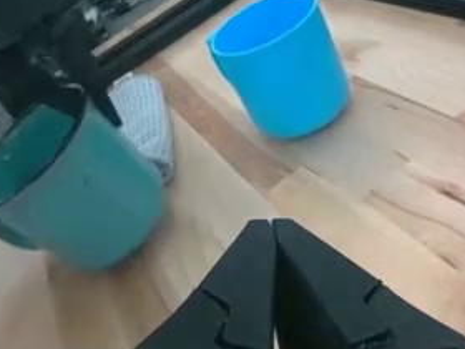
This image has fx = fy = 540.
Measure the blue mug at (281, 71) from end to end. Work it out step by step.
Real span ~ 11.7 cm
Edges: (254, 1), (306, 133)
Apparent span = sqrt((306 - 254)**2 + (133 - 1)**2) = 142 px
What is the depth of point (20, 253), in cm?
49.6
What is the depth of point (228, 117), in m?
0.510
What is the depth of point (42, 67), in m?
0.362
